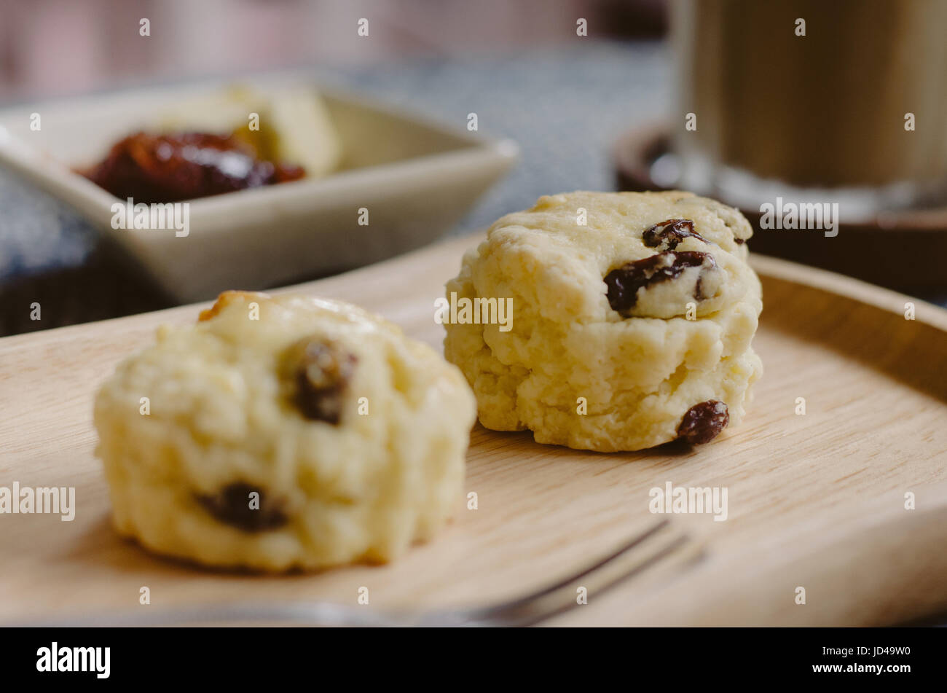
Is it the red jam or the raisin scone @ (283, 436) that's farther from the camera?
The red jam
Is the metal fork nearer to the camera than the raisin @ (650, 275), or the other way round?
The metal fork
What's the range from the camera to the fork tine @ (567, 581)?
20.2 cm
